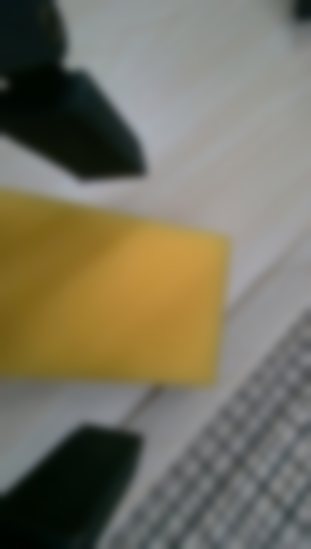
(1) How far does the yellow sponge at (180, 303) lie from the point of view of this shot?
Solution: That's 123 millimeters.
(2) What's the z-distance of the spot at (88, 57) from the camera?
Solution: The depth is 152 millimeters.
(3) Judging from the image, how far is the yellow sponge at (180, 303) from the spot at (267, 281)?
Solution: My estimate is 74 millimeters.
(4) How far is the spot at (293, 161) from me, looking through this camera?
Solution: It's about 183 millimeters away.
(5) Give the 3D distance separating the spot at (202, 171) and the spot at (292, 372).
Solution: I get 132 millimeters.
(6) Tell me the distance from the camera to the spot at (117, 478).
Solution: 71 millimeters from the camera.
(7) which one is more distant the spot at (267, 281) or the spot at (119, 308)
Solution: The spot at (267, 281) is deeper.
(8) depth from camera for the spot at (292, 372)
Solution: The spot at (292, 372) sits about 170 millimeters away.
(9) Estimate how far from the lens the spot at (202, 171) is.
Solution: The depth is 165 millimeters.
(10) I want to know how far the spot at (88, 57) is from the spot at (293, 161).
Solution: About 138 millimeters, straight-line.
